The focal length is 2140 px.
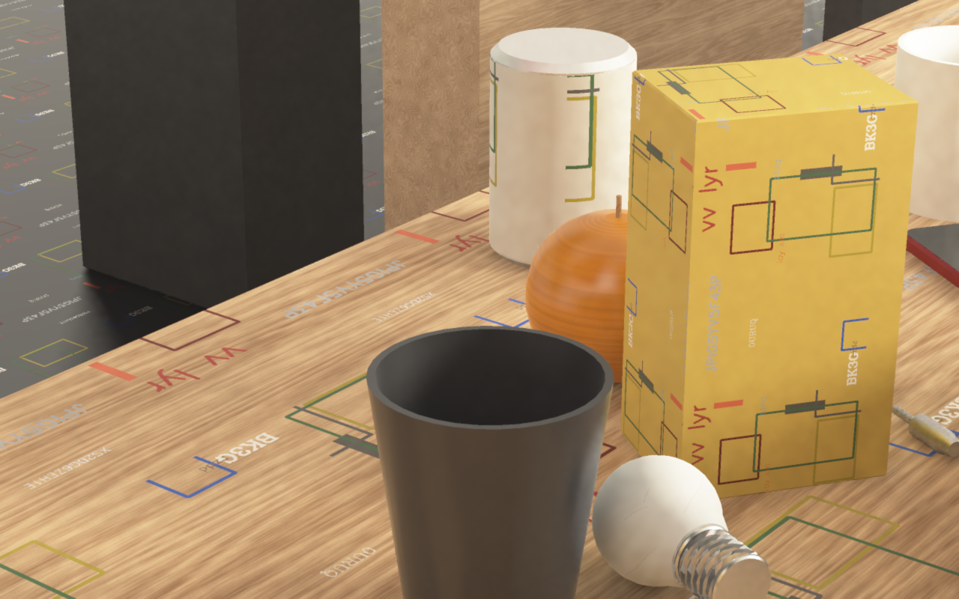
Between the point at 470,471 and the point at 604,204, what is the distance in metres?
0.386

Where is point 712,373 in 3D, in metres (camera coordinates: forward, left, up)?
(0.841, -0.092, -0.029)

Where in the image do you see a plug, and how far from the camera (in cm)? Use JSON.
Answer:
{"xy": [930, 432], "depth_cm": 90.2}

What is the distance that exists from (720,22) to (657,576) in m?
1.753

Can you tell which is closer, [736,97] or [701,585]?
[701,585]

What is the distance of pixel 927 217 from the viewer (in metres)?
1.166

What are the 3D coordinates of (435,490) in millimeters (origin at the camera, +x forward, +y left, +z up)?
(723, 15, -64)

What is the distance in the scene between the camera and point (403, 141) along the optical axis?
220.8 centimetres

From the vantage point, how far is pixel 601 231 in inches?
36.95

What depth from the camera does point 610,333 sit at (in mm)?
927

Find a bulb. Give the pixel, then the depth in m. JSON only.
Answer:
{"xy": [673, 532], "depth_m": 0.768}

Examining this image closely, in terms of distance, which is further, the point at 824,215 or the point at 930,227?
the point at 930,227

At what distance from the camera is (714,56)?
247.4 centimetres

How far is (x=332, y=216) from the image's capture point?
10.074 feet

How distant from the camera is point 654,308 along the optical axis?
863 mm

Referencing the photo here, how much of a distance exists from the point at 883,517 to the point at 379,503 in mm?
201

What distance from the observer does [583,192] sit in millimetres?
1072

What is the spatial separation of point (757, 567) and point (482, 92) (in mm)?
1413
